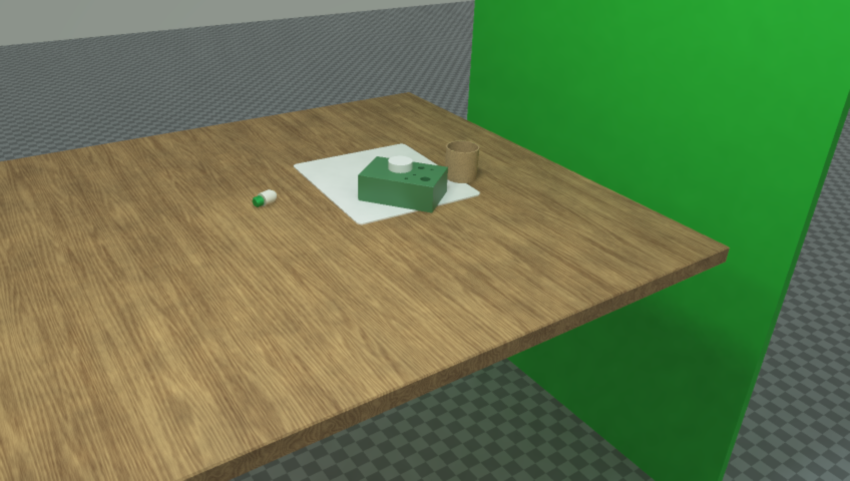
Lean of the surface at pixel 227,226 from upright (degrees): 90
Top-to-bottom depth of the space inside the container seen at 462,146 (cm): 5.3
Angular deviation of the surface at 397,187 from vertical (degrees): 0
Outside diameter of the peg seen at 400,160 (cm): 3.9
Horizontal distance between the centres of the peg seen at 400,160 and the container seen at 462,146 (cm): 12.6
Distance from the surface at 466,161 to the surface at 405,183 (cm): 14.1
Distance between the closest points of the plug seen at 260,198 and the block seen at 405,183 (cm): 12.7
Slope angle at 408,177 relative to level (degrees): 1
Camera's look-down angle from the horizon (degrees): 29
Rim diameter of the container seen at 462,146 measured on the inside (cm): 5.2
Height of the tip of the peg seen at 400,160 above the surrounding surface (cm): 1.3
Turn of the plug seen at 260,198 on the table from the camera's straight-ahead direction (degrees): 37
